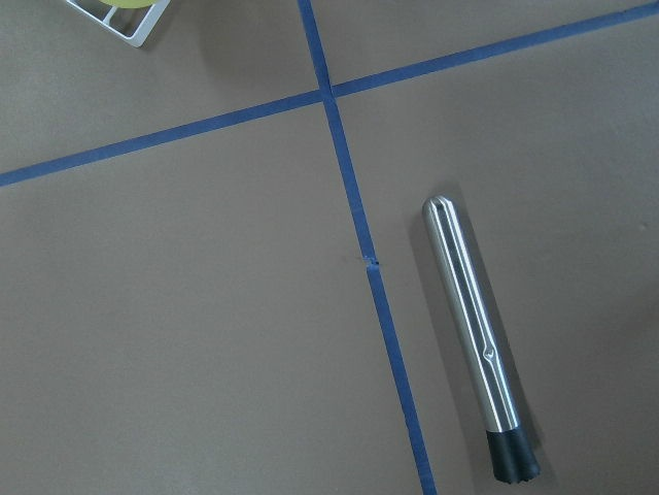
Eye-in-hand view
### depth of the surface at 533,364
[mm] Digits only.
359

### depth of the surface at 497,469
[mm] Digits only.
341

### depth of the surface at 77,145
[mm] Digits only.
377

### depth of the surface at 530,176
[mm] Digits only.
364

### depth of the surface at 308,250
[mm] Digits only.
368

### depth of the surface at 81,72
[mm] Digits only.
379

